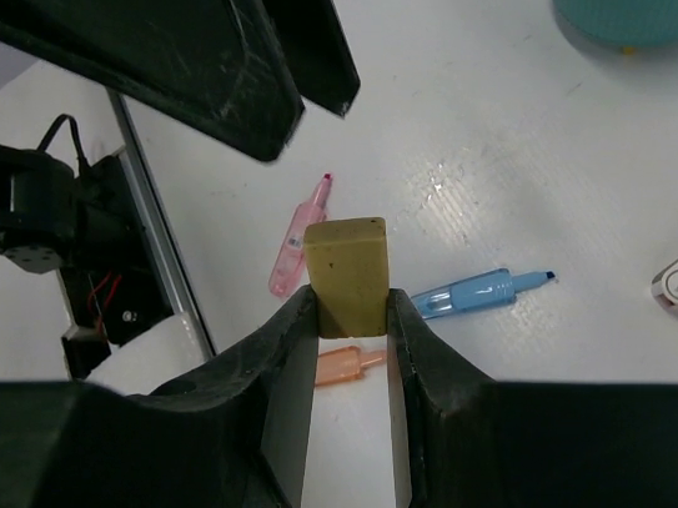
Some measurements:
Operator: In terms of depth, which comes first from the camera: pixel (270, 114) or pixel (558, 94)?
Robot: Pixel (270, 114) sits closer.
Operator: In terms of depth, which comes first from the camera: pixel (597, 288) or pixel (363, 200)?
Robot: Pixel (597, 288) sits closer.
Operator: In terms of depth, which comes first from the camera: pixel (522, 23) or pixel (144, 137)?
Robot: Pixel (522, 23) sits closer.
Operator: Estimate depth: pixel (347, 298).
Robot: The camera is 13 centimetres from pixel (347, 298).
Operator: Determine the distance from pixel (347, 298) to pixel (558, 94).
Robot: Straight line: 34 centimetres.
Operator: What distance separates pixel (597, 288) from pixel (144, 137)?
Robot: ~47 centimetres
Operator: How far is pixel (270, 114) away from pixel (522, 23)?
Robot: Close to 41 centimetres.
